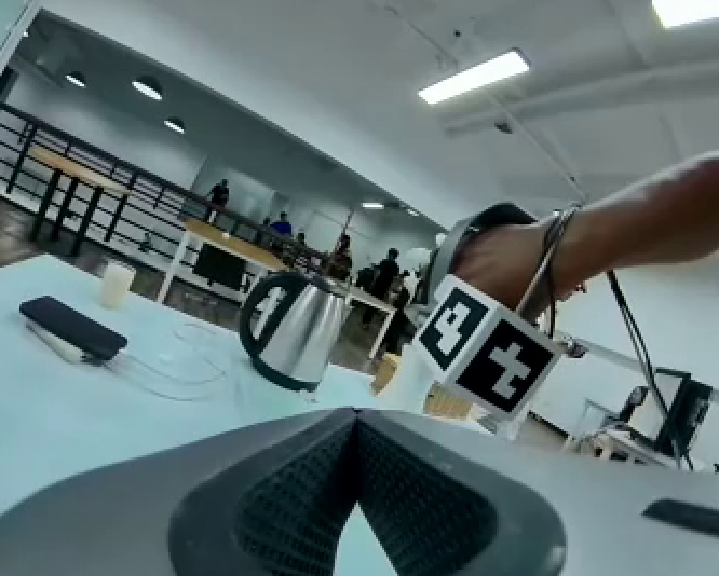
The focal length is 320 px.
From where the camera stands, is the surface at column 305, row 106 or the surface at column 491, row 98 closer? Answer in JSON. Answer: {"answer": "surface at column 491, row 98"}
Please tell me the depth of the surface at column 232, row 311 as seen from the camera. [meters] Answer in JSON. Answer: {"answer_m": 3.26}
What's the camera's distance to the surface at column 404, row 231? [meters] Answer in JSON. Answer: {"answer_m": 5.65}
